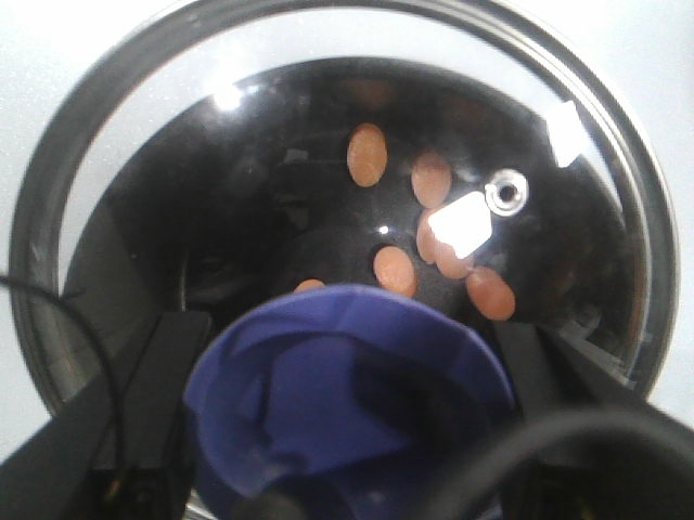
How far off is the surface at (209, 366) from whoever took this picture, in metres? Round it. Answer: 0.08 m
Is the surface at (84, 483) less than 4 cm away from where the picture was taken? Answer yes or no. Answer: No
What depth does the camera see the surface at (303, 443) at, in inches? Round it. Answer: 3 in
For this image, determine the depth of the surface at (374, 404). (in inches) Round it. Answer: 3 in
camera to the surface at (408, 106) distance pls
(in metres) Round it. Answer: 0.15 m
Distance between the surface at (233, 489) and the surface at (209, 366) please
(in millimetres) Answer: 18 mm
